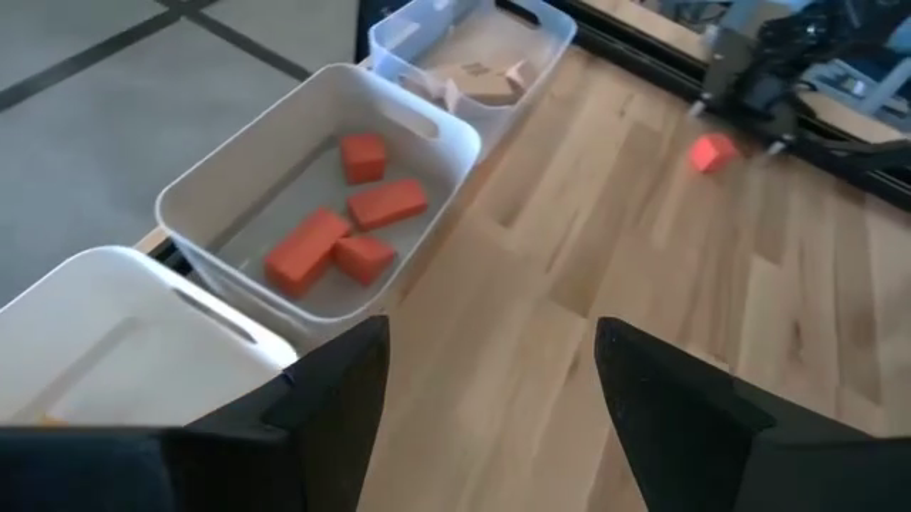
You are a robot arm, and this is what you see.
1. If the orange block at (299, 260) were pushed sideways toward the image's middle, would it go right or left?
Right
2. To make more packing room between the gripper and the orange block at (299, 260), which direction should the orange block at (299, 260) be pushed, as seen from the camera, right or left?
Left
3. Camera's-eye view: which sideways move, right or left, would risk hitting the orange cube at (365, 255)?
Left
